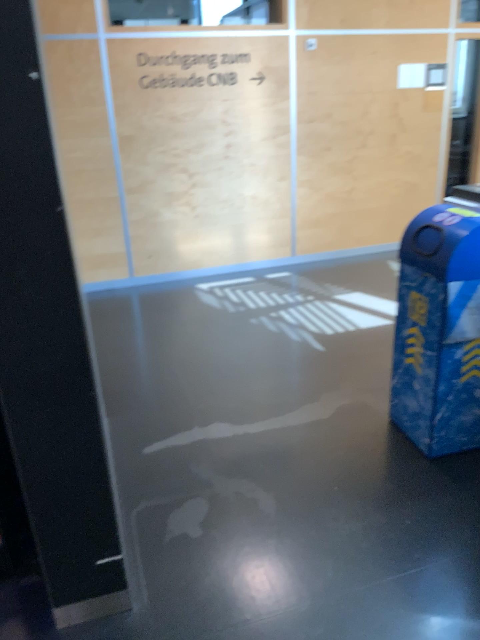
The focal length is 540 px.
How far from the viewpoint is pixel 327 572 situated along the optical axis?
75.0 inches

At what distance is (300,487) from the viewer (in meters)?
2.32

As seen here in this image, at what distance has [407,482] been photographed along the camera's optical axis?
2322 millimetres

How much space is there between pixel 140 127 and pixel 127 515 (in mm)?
3427

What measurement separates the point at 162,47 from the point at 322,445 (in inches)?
138

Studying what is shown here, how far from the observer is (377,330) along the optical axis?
3.85m

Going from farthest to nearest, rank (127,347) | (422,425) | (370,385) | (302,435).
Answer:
(127,347), (370,385), (302,435), (422,425)

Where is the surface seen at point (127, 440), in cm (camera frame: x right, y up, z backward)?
(-56, -64, -271)

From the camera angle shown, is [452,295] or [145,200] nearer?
[452,295]

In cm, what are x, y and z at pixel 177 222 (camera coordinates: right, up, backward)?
(-57, 84, -498)

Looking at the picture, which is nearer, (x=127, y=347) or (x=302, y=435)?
(x=302, y=435)

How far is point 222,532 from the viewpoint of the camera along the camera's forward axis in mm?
2098

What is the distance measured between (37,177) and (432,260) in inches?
62.4

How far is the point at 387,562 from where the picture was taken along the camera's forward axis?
194 cm

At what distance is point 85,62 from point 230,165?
57.6 inches

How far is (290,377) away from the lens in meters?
3.24

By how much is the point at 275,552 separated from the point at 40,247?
54.7 inches

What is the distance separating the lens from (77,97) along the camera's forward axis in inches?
172

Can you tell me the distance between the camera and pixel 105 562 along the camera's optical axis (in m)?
1.72

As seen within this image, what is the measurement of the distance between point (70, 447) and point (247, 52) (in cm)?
410

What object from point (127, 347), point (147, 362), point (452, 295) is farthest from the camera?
point (127, 347)

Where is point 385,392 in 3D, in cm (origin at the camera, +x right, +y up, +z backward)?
(82, -45, -304)

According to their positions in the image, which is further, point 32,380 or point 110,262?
point 110,262
